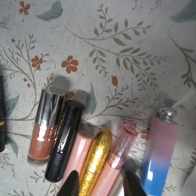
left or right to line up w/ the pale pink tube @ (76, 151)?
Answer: Left
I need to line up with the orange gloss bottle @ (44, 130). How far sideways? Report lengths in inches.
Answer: Left: 2.4 inches
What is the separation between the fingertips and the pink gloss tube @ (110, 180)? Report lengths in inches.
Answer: 2.1 inches
